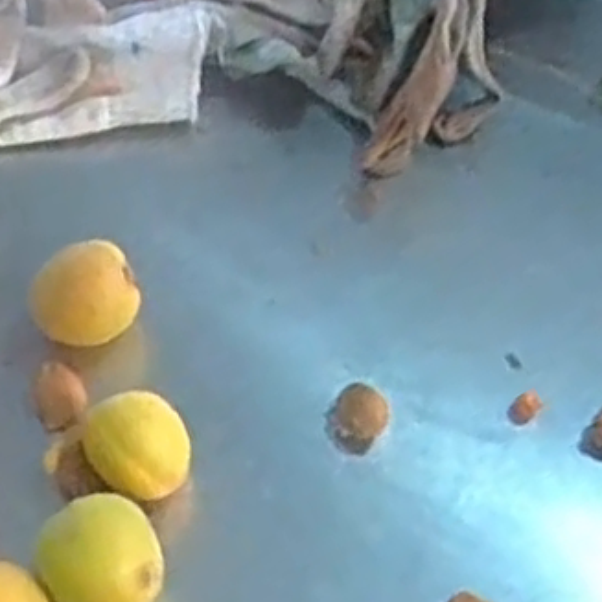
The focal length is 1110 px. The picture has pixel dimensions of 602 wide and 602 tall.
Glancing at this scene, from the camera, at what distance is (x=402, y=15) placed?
560 mm

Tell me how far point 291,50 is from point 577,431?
23.9 centimetres

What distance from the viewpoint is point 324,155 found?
0.544m

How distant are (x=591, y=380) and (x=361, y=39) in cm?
22.3

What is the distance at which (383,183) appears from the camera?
0.536 m

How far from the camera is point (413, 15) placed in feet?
1.820

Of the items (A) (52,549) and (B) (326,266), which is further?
(B) (326,266)

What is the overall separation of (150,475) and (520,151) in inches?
10.38

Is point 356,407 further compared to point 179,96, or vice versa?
point 179,96

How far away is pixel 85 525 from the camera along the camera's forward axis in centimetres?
34.8

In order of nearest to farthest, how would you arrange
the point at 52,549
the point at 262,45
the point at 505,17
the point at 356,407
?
the point at 52,549
the point at 356,407
the point at 262,45
the point at 505,17

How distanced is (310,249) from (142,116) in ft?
0.369

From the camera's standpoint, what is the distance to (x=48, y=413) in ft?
1.401

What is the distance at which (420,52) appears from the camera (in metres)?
0.538

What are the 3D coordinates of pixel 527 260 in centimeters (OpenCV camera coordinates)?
(9.8, -1.8, 48.6)

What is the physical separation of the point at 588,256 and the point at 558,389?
0.080 m

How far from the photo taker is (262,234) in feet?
1.714

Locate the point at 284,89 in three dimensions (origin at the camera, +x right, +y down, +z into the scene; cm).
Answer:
(-0.9, -11.1, 57.8)

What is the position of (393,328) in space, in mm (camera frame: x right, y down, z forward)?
(39, 12, 472)

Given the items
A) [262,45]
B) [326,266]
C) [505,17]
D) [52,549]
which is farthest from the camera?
[505,17]

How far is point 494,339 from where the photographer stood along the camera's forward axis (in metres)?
0.464

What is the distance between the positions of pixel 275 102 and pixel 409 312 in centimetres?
15.6

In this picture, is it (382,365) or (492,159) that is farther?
(492,159)
